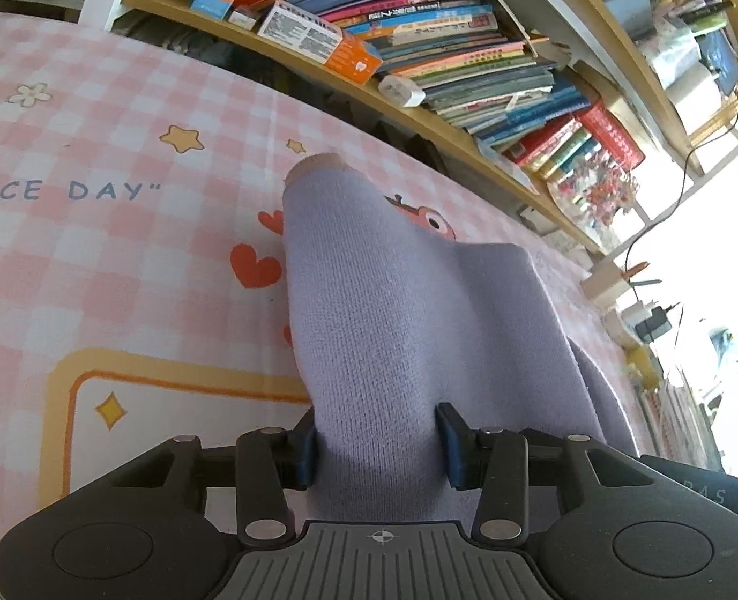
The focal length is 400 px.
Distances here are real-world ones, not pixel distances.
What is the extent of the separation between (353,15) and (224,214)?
0.34 meters

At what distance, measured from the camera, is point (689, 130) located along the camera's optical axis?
1.526ft

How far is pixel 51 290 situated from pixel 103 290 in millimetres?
29

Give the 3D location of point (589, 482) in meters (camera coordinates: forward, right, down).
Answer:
(0.067, 0.045, 0.037)

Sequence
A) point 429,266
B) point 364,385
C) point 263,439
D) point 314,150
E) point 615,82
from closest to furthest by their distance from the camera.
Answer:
point 263,439, point 364,385, point 429,266, point 314,150, point 615,82

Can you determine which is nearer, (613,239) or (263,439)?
(263,439)

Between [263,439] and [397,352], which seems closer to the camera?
[263,439]

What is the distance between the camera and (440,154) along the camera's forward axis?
73.3cm

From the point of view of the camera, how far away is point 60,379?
133 mm

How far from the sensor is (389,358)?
12.8 centimetres

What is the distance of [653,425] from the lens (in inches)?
18.72

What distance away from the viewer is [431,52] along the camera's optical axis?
18.22 inches

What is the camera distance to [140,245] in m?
0.20

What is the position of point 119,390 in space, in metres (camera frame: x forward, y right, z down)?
(0.150, -0.111, 0.039)

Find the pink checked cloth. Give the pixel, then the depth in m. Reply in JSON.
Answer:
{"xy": [116, 245], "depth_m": 0.186}

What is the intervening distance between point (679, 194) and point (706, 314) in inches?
75.10

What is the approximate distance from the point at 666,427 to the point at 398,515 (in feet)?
1.89

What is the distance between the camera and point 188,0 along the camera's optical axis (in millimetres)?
325
